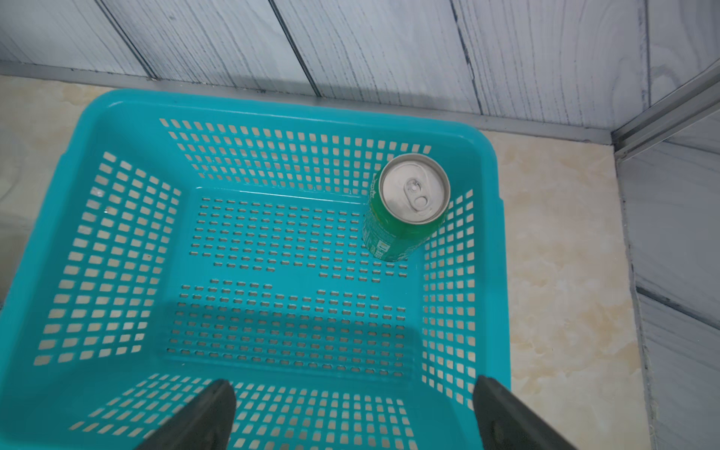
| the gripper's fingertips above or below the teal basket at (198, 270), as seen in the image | below |
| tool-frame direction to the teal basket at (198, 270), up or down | down |
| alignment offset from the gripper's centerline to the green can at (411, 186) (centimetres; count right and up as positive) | [4.1, 3.5] |
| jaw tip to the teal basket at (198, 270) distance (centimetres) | 26.1 |
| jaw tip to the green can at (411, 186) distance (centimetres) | 13.9 |
